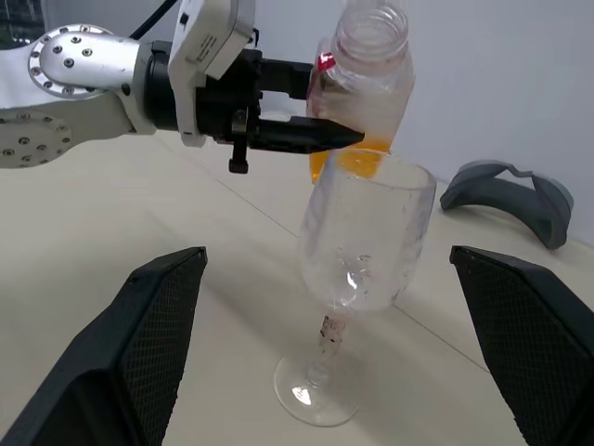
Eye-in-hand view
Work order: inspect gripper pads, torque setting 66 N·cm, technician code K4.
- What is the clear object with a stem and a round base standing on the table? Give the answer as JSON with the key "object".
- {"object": "goblet"}
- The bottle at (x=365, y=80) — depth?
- 8.8 inches or so.
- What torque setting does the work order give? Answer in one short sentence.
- The torque setting is 66 N·cm.
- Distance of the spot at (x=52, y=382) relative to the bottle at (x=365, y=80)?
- About 8.6 inches.
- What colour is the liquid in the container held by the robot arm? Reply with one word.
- Orange
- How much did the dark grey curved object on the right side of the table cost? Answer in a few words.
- Can't tell from the photo.
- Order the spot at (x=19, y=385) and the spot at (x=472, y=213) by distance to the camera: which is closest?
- The spot at (x=19, y=385) is closer to the camera.
